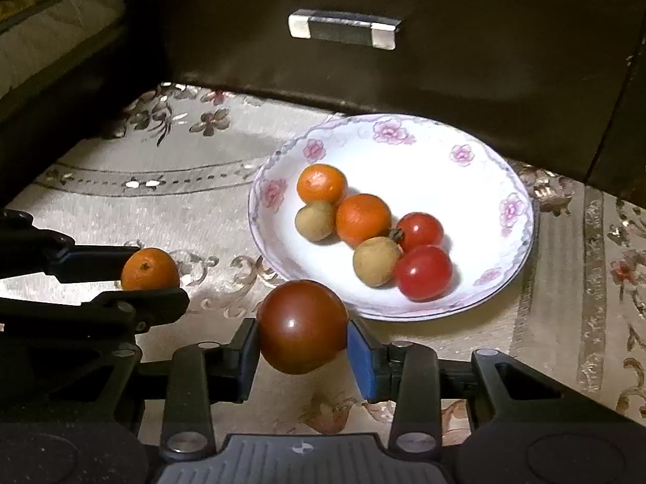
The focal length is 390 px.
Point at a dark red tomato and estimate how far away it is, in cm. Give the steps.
Location: (302, 327)
Endpoints: (298, 280), (308, 372)
Apparent span = sqrt((308 - 298)^2 + (372 - 280)^2) = 93 px
Real span: about 3.3 cm
Distance from the camera = focal length * real span / apparent span = 390 * 3.3 / 93 = 13.8 cm
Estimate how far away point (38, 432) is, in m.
0.047
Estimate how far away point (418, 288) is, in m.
0.200
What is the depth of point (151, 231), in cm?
27.8
